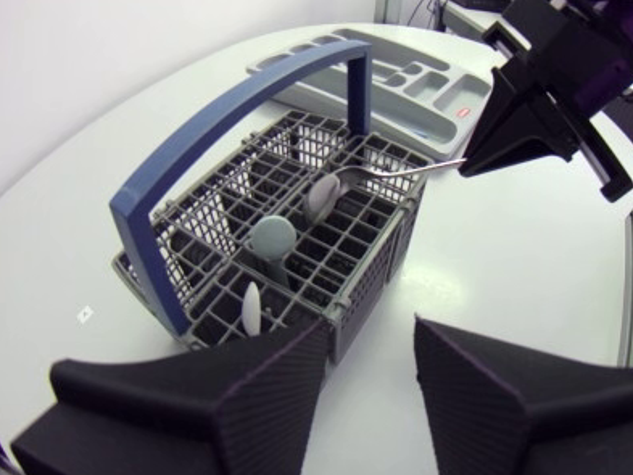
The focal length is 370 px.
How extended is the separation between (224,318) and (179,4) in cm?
72.0

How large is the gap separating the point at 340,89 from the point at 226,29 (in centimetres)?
41.8

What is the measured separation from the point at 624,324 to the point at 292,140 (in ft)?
1.325

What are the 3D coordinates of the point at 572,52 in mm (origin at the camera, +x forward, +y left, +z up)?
(139, -131, 99)

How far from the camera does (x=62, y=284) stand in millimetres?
354

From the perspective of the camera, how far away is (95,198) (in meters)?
0.444

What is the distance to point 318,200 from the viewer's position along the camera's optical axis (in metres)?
0.220

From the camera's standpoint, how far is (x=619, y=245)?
36.7 cm

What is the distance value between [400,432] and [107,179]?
490mm

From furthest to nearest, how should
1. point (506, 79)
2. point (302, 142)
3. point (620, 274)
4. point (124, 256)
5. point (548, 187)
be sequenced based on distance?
point (548, 187) → point (620, 274) → point (302, 142) → point (124, 256) → point (506, 79)

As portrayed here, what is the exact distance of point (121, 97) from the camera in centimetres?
63.2

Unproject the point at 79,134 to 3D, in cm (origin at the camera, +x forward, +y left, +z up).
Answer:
(55.4, 44.6, 18.3)

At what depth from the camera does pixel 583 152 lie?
6.84 inches

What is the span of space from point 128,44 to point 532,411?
2.572 feet

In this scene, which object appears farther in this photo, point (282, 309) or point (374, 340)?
point (374, 340)

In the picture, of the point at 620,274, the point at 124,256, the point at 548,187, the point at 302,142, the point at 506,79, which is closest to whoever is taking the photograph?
the point at 506,79

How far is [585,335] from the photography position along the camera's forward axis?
295 mm

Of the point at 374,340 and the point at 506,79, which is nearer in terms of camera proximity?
the point at 506,79

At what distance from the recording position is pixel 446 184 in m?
0.442

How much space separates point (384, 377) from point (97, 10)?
0.724 metres

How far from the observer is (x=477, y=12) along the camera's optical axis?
108.2cm

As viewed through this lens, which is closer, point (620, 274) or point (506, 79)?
point (506, 79)

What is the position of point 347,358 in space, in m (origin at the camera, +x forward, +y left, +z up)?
(0.303, -0.024, -0.104)
